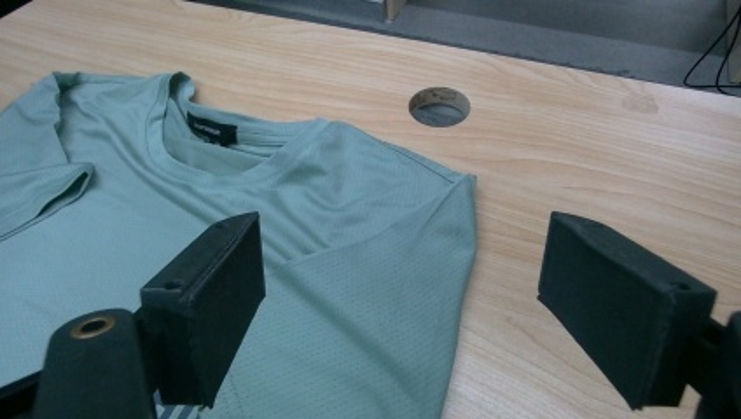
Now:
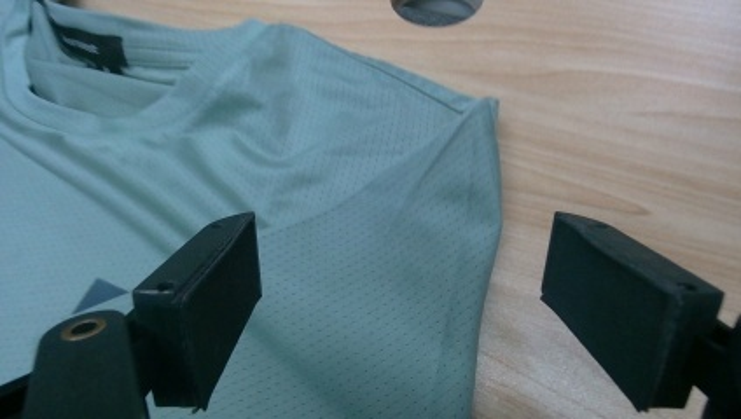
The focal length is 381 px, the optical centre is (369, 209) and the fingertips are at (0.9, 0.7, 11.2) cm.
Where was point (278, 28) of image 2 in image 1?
[336, 124]
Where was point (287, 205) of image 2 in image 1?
[341, 235]
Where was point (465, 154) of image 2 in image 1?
[454, 207]
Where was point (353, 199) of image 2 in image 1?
[384, 233]
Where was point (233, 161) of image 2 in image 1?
[305, 206]
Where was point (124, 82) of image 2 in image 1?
[235, 154]
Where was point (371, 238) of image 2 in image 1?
[395, 256]
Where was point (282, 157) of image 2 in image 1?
[337, 206]
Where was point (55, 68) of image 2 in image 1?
[189, 143]
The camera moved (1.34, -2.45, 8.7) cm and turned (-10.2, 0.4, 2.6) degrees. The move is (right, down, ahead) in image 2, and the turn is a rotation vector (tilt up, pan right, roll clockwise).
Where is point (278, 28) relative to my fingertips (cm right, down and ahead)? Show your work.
Same point in image 1: (336, 124)
Lens distortion: small
With the camera's turn undone = (336, 124) rotated by (10.2, -0.4, -2.6) degrees = (326, 51)
Disparity in x = 326 − 278 = 48 px
Pixels from centre = 326 − 369 = -43 px
Depth = (focal length × move right − pixels from centre × move ahead) ÷ disparity = (381 × 1.34 − (-43) × 8.7) ÷ 48 = (510.54 − (-374.1)) ÷ 48 = 884.64 ÷ 48 = 18.4 cm
Right of the camera = (x − centre x) × depth ÷ focal length = (278 − 369) × 18.4 ÷ 381 = -4.4 cm
Down from the camera = (y − centre y) × depth ÷ focal length = (28 − 209) × 18.4 ÷ 381 = -8.7 cm
From the fingertips = (right, down, depth) − fingertips = (-4.4, -8.7, 18.4) − (0.9, 0.7, 11.2) = (-5.3, -9.4, 7.2) cm
Between the fingers? no
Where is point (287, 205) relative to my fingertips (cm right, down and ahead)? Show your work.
Same point in image 1: (341, 235)
Lens distortion: small
With the camera's turn undone = (341, 235) rotated by (10.2, -0.4, -2.6) degrees = (338, 168)
Disparity in x = 338 − 287 = 51 px
Pixels from centre = 338 − 369 = -31 px
Depth = (focal length × move right − pixels from centre × move ahead) ÷ disparity = (381 × 1.34 − (-31) × 8.7) ÷ 51 = (510.54 − (-269.7)) ÷ 51 = 780.24 ÷ 51 = 15.3 cm
Right of the camera = (x − centre x) × depth ÷ focal length = (287 − 369) × 15.3 ÷ 381 = -3.3 cm
Down from the camera = (y − centre y) × depth ÷ focal length = (205 − 209) × 15.3 ÷ 381 = -0.2 cm
From the fingertips = (right, down, depth) − fingertips = (-3.3, -0.2, 15.3) − (0.9, 0.7, 11.2) = (-4.2, -0.9, 4.1) cm
Between the fingers? no
